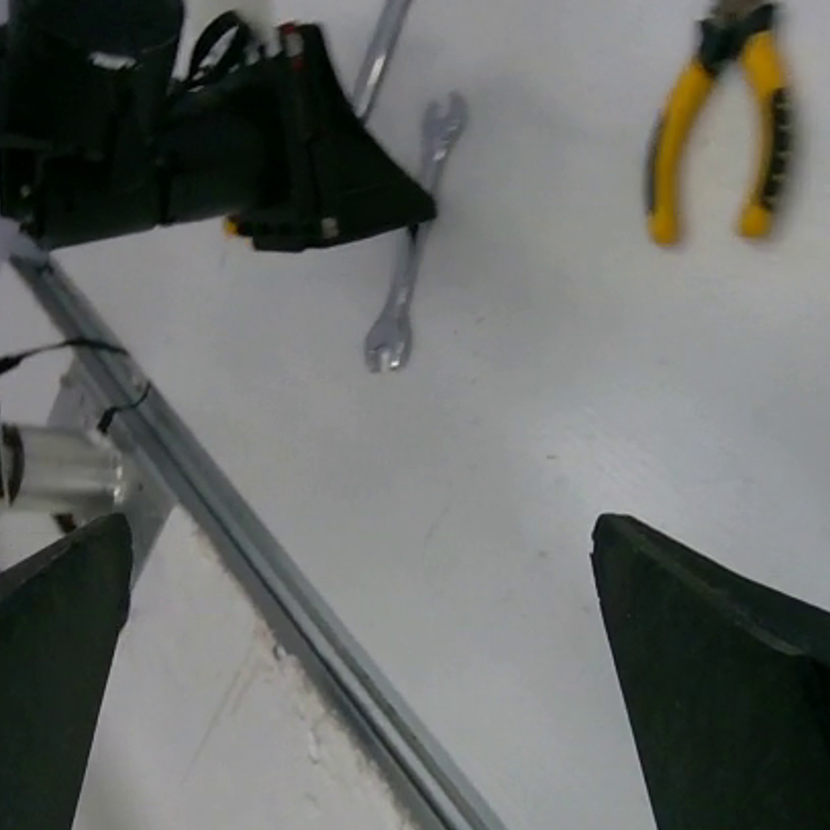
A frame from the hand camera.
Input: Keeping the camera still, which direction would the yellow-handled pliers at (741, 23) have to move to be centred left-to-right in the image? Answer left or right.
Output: Left
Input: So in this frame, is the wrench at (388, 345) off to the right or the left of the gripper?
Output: Right
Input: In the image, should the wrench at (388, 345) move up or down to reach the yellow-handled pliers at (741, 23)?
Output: Up
